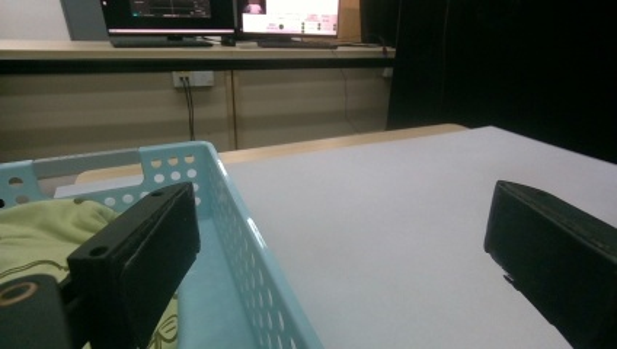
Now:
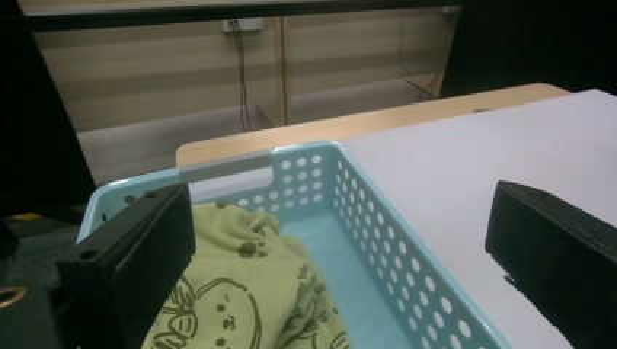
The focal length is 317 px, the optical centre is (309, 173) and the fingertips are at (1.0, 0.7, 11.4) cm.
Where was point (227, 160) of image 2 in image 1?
[90, 155]
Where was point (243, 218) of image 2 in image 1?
[104, 215]
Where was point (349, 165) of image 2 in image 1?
[214, 162]
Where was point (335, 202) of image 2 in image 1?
[212, 207]
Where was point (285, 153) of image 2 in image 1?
[155, 150]
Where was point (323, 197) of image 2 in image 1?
[202, 200]
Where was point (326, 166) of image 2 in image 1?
[201, 167]
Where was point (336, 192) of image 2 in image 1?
[211, 195]
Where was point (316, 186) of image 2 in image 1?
[192, 188]
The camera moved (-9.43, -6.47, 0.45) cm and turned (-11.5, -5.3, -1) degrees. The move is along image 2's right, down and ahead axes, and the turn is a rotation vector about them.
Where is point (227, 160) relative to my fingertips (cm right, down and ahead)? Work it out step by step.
Same point in image 1: (90, 155)
Lens distortion: small
Without the rotation = (90, 155) rotated by (11.5, 5.3, 1) degrees = (126, 89)
Shift in x = 126 - 227 = -101 px
Pixels from centre = 126 - 309 = -183 px
Depth = (focal length * move right - pixels from centre * move ahead) / shift = (317 * (-9.43) - (-183) * 0.45) / (-101) = (-2989.31 - (-82.35)) / (-101) = -2906.96 / (-101) = 28.8 cm
Right of the camera = (x - centre x) * depth / focal length = (227 - 309) * 28.8 / 317 = -7.4 cm
Down from the camera = (y - centre y) * depth / focal length = (160 - 173) * 28.8 / 317 = -1.2 cm
Offset = (right, down, depth) - fingertips = (-7.4, -1.2, 28.8) - (1.0, 0.7, 11.4) = (-8.4, -1.9, 17.4) cm
If I closed now, would that point be between the fingertips? no
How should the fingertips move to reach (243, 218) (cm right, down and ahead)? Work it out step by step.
Same point in image 1: (104, 215)
Lens distortion: small
Without the rotation = (104, 215) rotated by (11.5, 5.3, 1) degrees = (144, 147)
Shift in x = 144 - 243 = -99 px
Pixels from centre = 144 - 309 = -165 px
Depth = (focal length * move right - pixels from centre * move ahead) / shift = (317 * (-9.43) - (-165) * 0.45) / (-99) = (-2989.31 - (-74.25)) / (-99) = -2915.06 / (-99) = 29.4 cm
Right of the camera = (x - centre x) * depth / focal length = (243 - 309) * 29.4 / 317 = -6.1 cm
Down from the camera = (y - centre y) * depth / focal length = (218 - 173) * 29.4 / 317 = 4.2 cm
Offset = (right, down, depth) - fingertips = (-6.1, 4.2, 29.4) - (1.0, 0.7, 11.4) = (-7.1, 3.5, 18.0) cm
If I closed now, would that point be between the fingertips? no
